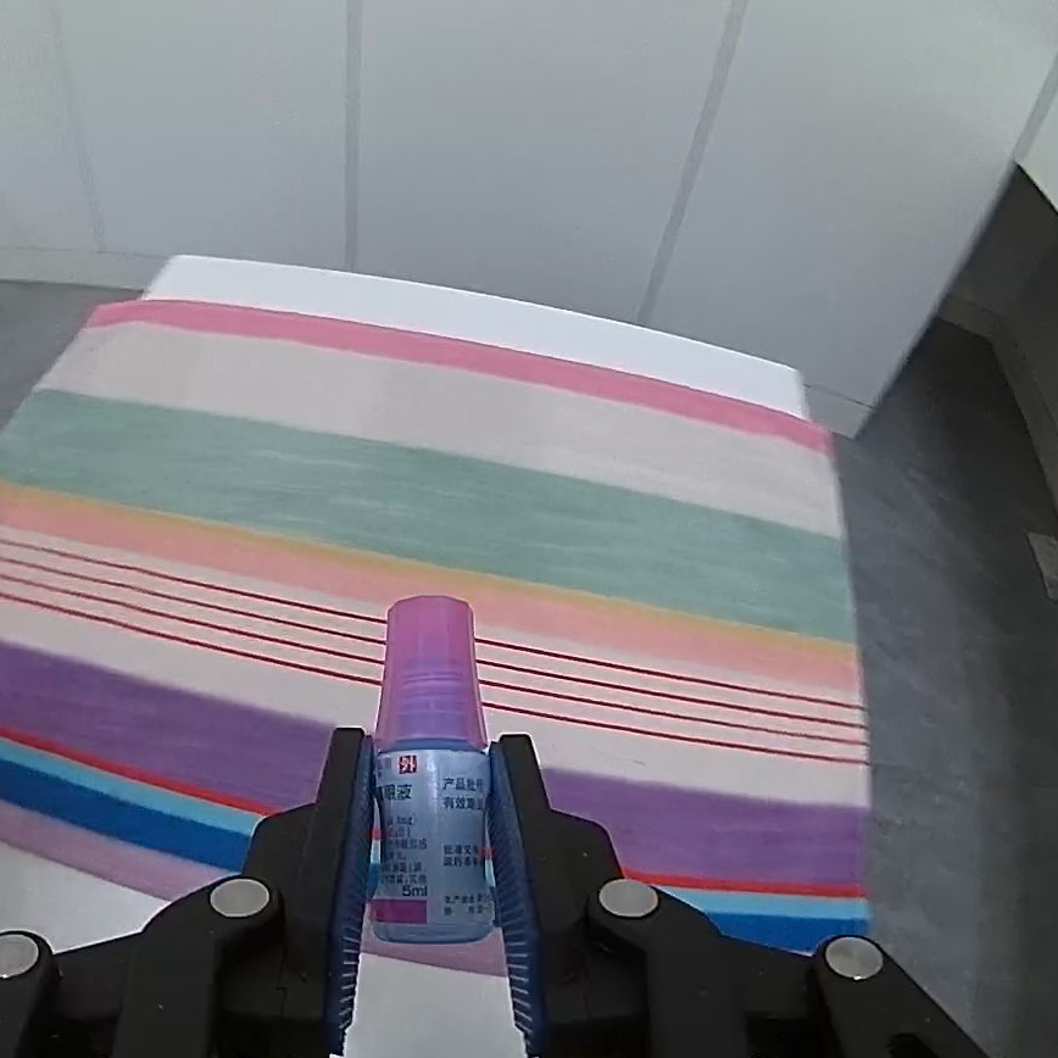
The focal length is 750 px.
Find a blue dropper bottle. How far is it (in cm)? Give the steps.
Pixel: (427, 781)
Edges: (375, 772), (489, 768)
Size in the image = √((489 − 375)² + (772 − 768)²) = 114 px
True size ≈ 1.8 cm
Distance from the camera = focal length × true size ÷ size in the image = 750 × 1.8 ÷ 114 = 11.8 cm
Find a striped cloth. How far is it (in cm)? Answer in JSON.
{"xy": [394, 550], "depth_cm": 44.6}
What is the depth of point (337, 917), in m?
0.08
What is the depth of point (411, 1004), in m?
0.31
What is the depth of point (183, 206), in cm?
108.9
